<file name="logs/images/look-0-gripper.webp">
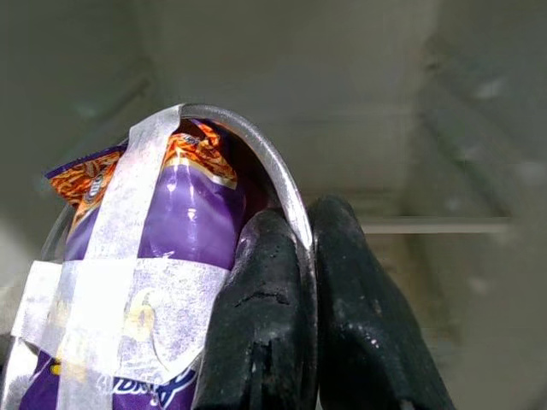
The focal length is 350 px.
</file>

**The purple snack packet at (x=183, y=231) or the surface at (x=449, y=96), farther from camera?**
The surface at (x=449, y=96).

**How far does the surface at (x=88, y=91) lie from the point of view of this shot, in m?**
0.335 m.

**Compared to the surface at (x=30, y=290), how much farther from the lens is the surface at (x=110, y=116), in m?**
0.211 m.

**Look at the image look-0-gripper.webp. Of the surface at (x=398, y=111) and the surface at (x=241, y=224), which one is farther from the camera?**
The surface at (x=398, y=111).

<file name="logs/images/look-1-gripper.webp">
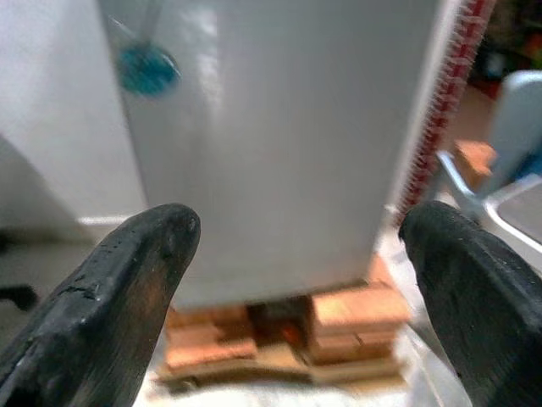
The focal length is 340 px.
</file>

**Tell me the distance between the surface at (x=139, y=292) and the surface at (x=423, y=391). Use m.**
0.915 m.

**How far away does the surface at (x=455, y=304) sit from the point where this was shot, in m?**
0.076 m.

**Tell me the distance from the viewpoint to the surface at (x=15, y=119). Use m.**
0.894 m.

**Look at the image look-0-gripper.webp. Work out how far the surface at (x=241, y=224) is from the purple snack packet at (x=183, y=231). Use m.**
0.021 m.

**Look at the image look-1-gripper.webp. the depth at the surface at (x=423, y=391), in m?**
0.784 m.

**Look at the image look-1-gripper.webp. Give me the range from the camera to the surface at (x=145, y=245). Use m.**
0.071 m.

